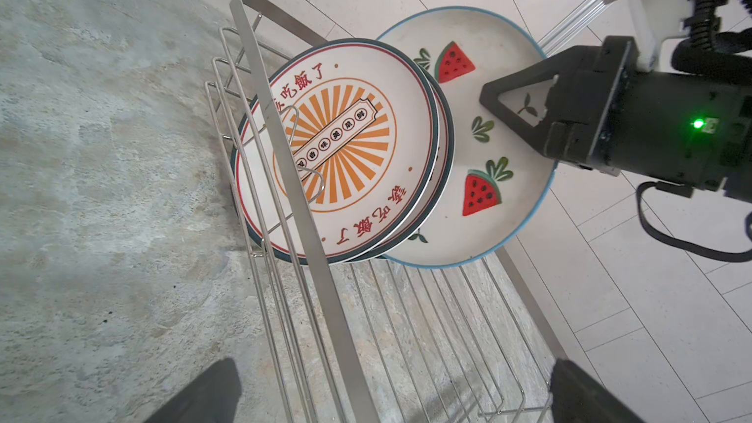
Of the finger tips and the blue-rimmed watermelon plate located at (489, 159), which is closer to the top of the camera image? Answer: the blue-rimmed watermelon plate located at (489, 159)
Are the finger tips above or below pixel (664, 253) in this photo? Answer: below
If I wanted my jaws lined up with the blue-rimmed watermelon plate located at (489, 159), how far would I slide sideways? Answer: right 3 in
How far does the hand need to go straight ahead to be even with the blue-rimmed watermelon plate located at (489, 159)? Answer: 7 in
